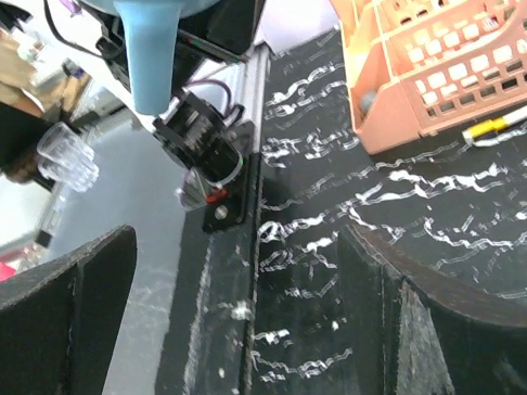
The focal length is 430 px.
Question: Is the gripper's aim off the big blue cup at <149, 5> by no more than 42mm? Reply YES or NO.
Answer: NO

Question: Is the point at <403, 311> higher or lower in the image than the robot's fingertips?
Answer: lower

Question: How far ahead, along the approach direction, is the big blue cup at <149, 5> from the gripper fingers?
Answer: 1.4cm

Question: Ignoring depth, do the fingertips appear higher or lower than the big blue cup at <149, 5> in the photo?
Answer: lower

